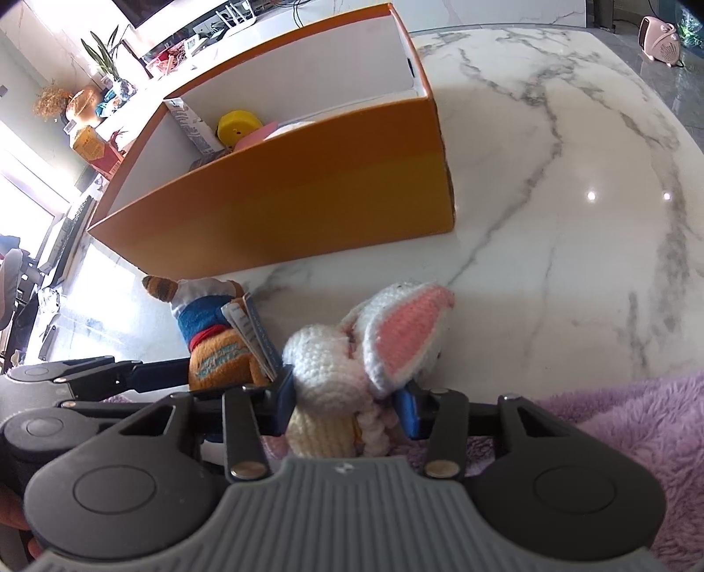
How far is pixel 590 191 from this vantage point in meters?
0.22

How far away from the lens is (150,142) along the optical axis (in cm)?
29.6

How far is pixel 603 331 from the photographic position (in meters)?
0.18

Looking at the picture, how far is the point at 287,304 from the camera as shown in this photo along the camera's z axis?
0.863 feet

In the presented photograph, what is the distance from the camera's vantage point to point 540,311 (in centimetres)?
19.8

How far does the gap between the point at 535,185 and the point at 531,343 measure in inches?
5.52

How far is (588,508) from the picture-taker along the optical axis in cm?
3.8

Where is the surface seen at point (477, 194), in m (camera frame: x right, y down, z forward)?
(0.103, -0.088, 0.251)

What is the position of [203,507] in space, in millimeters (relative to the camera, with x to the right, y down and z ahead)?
(-26, 36, 43)

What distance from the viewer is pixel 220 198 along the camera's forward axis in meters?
0.21

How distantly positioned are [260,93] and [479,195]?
11.48 inches

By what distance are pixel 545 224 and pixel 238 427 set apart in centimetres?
25.0

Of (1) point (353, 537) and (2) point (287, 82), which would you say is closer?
(1) point (353, 537)

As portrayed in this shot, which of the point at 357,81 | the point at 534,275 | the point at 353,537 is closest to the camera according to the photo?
the point at 353,537

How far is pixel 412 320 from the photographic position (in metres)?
0.13

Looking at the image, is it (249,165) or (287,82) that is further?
(287,82)

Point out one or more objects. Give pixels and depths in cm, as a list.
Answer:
- crochet rabbit (352,365): 11.9 cm
- marble worktop (572,220): 21.7 cm

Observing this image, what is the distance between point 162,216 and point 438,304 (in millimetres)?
215
